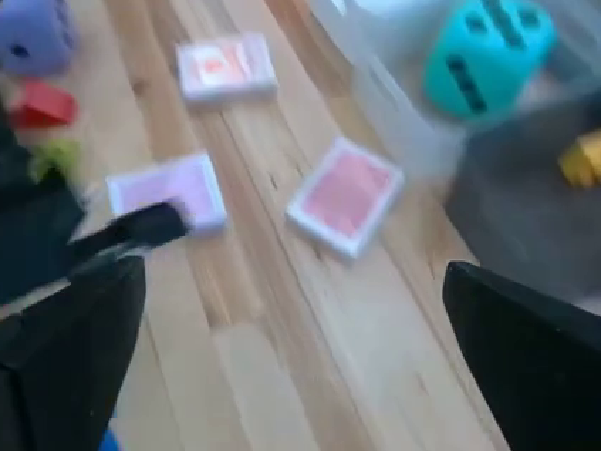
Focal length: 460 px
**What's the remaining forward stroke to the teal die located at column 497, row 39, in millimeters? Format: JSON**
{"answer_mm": 297}

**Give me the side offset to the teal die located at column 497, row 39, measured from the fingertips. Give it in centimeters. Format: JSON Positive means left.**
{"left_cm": -18.8}

